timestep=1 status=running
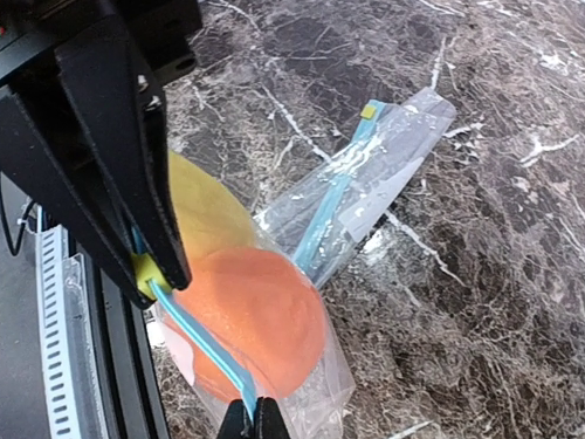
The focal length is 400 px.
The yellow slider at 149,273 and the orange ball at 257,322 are 5 centimeters apart.
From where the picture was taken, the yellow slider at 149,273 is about 11 centimeters away.
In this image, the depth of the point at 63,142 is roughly 10 centimeters.
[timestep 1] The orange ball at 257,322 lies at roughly 15 centimeters from the camera.
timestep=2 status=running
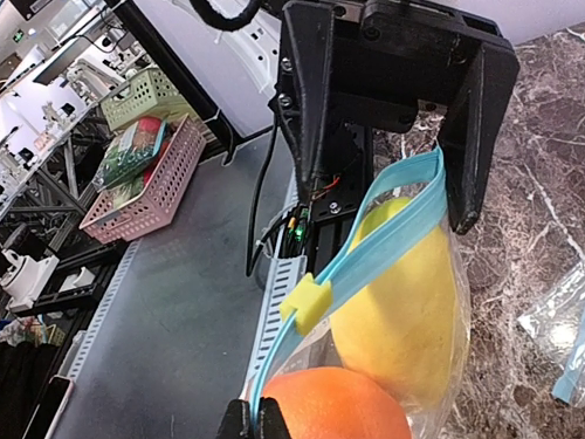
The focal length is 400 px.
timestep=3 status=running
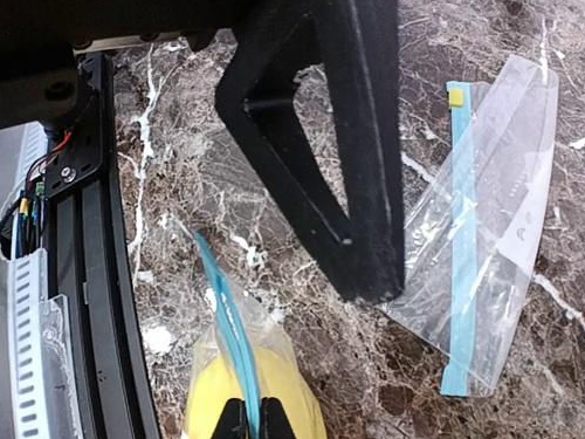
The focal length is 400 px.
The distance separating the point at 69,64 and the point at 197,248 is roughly 18 centimeters.
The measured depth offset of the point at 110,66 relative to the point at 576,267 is 21 centimeters.
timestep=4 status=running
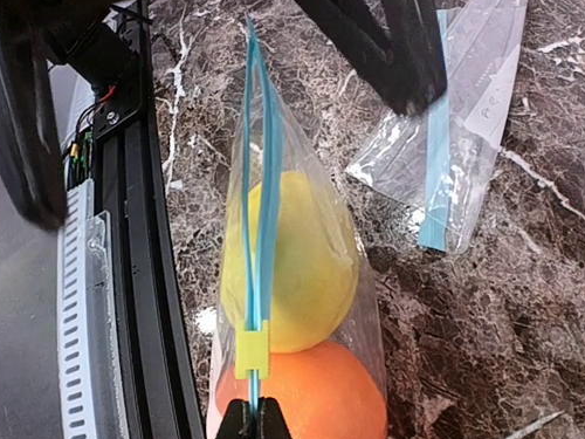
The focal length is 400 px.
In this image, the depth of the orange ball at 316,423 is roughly 12 centimeters.
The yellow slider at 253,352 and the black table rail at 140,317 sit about 20 centimeters from each other.
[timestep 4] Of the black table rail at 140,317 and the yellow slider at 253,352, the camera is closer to the yellow slider.
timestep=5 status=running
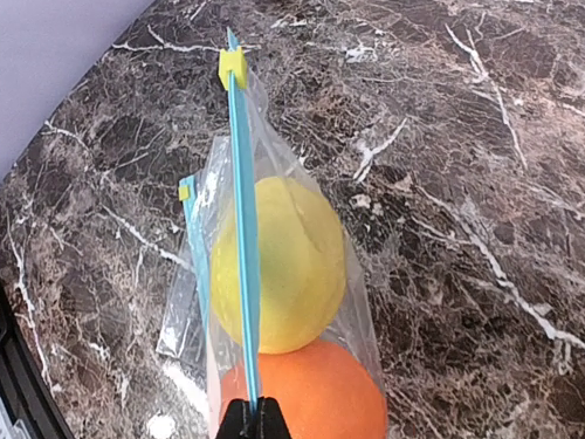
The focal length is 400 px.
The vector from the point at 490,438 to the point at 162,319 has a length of 27 centimeters.
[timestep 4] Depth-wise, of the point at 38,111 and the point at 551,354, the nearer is the point at 38,111.
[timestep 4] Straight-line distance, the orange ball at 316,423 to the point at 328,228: 7 centimeters.
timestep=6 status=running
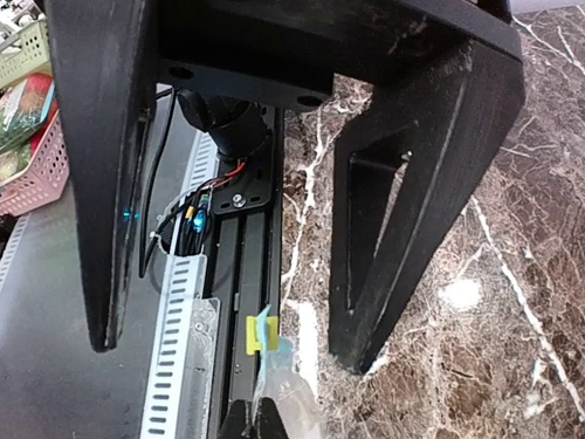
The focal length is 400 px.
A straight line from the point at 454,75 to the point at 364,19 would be 2 centimeters long.
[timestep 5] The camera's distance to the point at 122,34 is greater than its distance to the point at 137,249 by 19 centimeters.
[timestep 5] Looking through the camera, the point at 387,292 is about 27 centimeters away.
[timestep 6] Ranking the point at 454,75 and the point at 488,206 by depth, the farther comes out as the point at 488,206.
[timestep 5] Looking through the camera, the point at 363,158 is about 32 centimeters away.
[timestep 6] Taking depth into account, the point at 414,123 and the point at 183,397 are 32 centimeters apart.
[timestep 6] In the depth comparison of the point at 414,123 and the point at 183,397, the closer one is the point at 414,123.
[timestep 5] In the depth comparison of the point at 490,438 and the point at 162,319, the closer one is the point at 490,438.
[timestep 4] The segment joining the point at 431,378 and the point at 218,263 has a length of 15 centimeters.
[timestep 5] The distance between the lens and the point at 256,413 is 8 centimeters.
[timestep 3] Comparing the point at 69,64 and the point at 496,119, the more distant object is the point at 496,119.
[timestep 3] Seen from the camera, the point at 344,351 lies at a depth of 20 centimeters.
